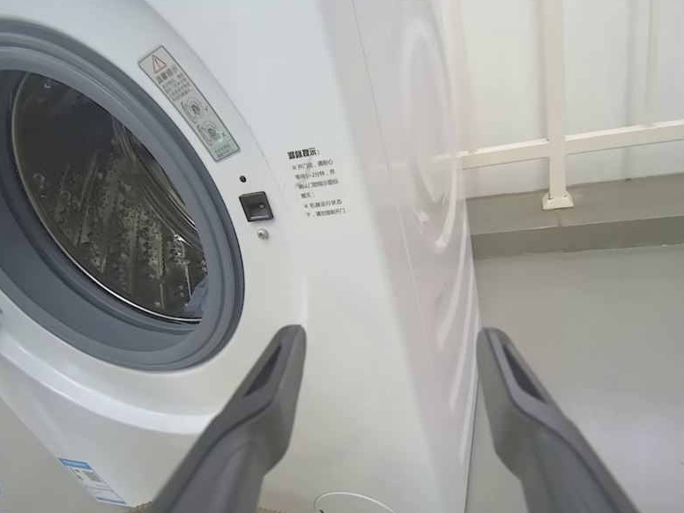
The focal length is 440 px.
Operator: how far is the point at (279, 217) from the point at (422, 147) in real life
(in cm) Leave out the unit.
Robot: 16.2
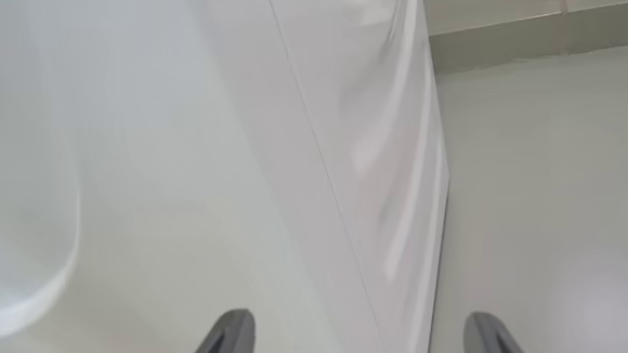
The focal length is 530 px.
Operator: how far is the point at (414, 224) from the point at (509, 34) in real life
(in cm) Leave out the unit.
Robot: 53.1
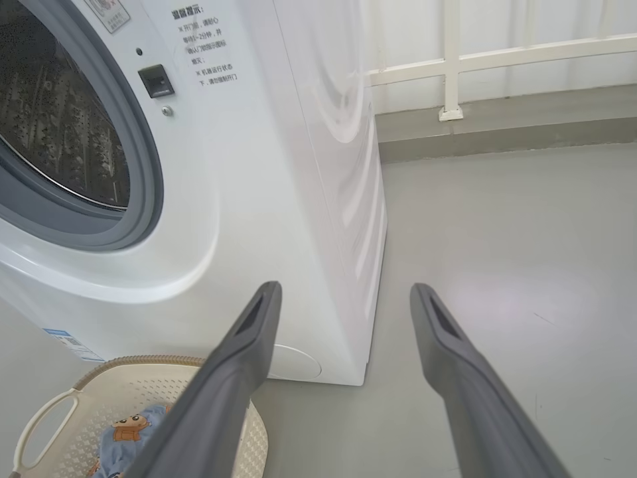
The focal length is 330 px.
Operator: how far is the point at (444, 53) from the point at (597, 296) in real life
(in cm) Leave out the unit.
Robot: 69.9
